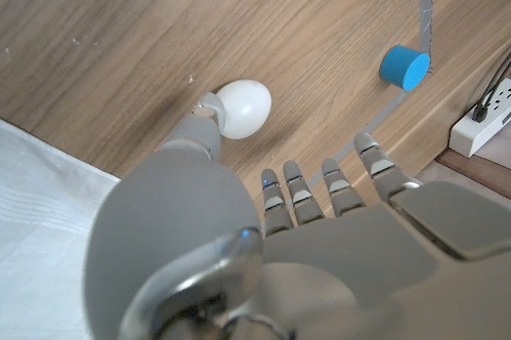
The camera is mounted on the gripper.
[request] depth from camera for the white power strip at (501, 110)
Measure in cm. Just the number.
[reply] 45
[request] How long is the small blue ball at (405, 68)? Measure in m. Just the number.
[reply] 0.05
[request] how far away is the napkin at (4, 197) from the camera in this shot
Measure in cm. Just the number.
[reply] 17
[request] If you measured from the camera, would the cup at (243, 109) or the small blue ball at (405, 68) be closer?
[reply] cup
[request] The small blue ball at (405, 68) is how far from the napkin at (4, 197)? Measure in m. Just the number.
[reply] 0.38
